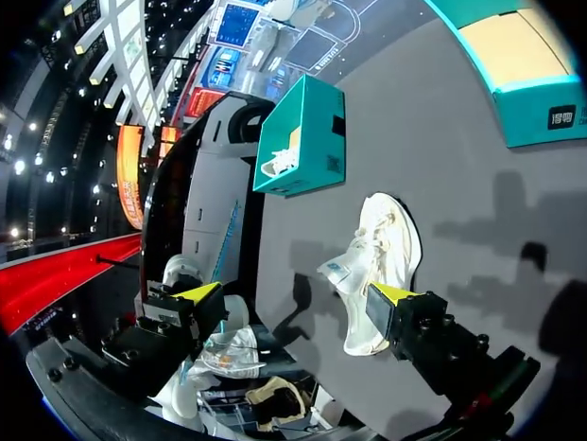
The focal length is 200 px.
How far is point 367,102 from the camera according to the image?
0.429 metres

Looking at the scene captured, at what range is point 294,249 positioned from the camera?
0.704 m

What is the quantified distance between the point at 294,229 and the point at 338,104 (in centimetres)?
44.6

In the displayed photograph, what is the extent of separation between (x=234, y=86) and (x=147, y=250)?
5.493m

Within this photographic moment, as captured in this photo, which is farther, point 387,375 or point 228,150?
point 228,150

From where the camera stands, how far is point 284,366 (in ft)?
3.386

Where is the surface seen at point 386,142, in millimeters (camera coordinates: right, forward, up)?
(202, 380, 169)

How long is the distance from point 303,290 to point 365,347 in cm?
38.3

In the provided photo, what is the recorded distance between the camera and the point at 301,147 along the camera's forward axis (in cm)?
43.8

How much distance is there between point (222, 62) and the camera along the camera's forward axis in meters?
5.216

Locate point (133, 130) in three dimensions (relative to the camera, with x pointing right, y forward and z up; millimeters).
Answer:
(-5081, 4346, 2803)

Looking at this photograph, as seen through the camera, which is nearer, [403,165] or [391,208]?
[391,208]

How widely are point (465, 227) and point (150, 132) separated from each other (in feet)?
23.691

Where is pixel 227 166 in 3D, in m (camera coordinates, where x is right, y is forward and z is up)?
(-0.893, 2.531, 0.729)

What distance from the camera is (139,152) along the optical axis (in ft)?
15.019

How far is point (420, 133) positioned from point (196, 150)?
8.863ft

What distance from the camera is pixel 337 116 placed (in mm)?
495

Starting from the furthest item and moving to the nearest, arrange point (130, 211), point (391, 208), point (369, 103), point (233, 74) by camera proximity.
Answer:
1. point (233, 74)
2. point (130, 211)
3. point (369, 103)
4. point (391, 208)

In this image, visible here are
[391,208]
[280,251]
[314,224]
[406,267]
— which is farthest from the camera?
[280,251]

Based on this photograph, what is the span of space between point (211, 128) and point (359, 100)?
255.9 centimetres

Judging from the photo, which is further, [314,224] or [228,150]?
[228,150]

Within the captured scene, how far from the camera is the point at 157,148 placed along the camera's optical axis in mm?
4889

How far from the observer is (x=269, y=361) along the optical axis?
1006 millimetres
